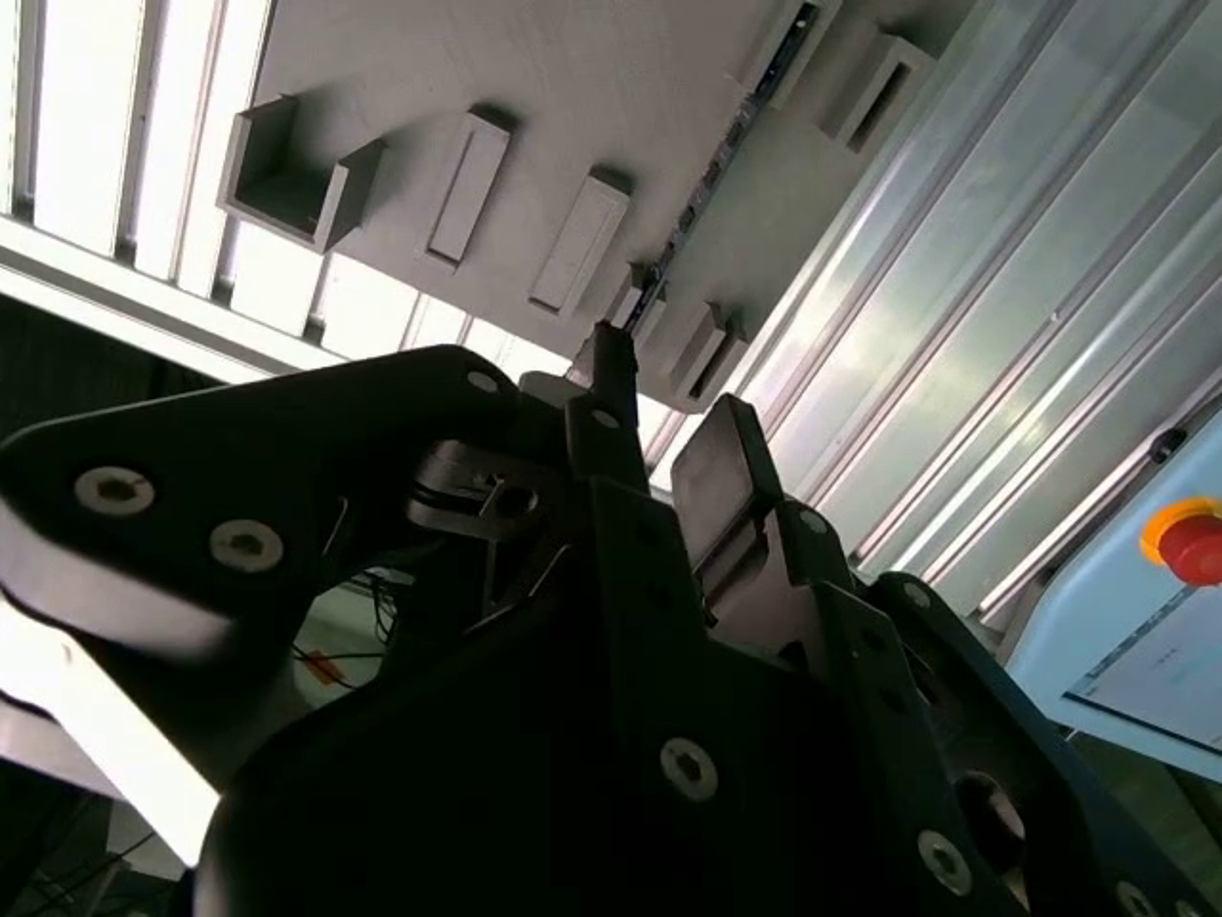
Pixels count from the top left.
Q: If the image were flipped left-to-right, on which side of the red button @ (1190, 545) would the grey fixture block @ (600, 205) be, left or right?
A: Right
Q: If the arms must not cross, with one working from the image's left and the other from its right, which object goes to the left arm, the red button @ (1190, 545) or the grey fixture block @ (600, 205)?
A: The grey fixture block
